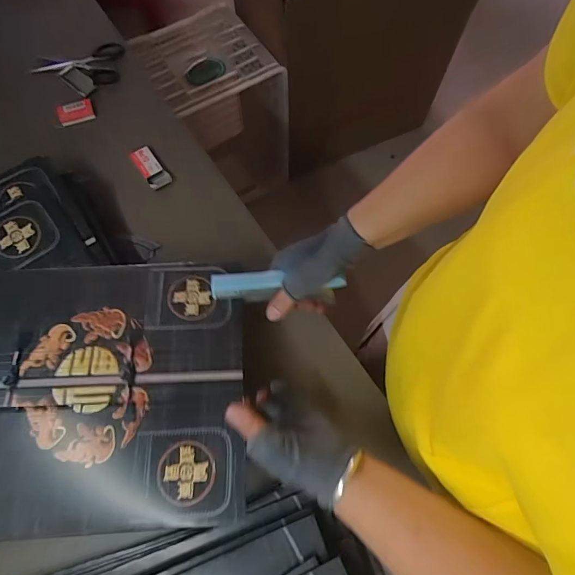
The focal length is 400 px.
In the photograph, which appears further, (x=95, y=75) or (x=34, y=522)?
(x=95, y=75)

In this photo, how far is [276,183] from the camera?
1.466 metres

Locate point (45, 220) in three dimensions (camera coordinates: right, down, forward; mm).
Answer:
(-303, -83, 507)

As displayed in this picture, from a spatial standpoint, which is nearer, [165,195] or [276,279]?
[276,279]

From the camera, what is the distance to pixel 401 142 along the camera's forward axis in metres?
1.417

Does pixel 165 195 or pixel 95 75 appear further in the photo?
pixel 95 75

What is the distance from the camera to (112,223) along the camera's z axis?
56.2cm

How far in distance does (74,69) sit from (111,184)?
24.9cm

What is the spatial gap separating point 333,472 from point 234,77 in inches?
37.77

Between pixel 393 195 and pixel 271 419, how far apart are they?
10.78 inches

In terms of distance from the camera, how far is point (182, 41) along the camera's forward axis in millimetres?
1029

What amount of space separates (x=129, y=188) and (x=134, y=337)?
0.251m

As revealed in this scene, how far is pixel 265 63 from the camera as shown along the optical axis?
102.0 centimetres

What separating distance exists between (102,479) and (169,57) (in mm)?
991

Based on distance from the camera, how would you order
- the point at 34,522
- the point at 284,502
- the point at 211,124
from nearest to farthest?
1. the point at 34,522
2. the point at 284,502
3. the point at 211,124

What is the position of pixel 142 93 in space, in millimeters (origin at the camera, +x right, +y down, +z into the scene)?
(-250, -334, 696)

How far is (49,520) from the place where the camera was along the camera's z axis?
1.224 ft

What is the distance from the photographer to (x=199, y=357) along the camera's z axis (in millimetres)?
438

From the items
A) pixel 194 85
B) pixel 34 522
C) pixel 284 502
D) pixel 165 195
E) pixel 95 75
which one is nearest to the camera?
pixel 34 522

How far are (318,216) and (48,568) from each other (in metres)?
1.273

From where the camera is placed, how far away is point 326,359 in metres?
0.525

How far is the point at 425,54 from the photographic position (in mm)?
1085

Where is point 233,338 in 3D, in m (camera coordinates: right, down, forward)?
(-0.060, 0.057, 0.451)
